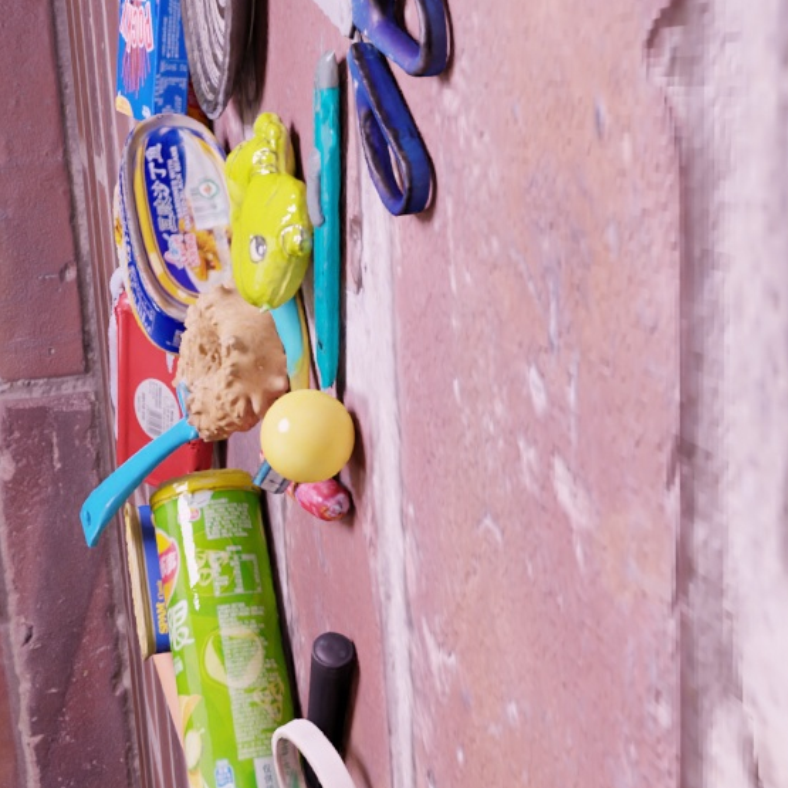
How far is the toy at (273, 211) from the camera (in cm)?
61.3
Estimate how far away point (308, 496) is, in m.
0.633
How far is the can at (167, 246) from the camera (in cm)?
79.2
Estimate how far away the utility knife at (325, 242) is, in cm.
54.8
